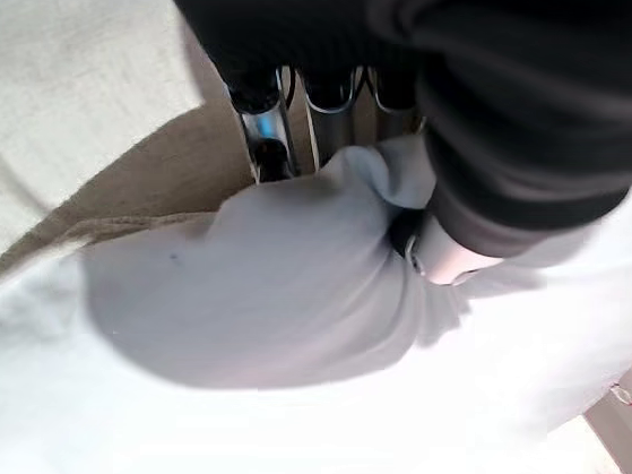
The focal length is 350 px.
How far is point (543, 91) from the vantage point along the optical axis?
0.383 ft

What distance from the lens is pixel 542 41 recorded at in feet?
0.36

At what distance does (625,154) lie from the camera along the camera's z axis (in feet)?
0.42

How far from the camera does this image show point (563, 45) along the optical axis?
0.352ft

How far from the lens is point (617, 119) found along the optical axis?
0.371 feet

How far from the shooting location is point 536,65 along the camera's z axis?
0.11 meters

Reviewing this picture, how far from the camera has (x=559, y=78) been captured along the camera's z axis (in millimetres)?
111

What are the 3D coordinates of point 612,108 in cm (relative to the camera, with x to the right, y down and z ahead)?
(9.3, -4.1, 10.9)

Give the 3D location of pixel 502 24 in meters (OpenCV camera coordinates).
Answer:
(0.059, -0.067, 0.114)

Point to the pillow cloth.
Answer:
(274, 277)

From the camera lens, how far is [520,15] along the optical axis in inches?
4.37
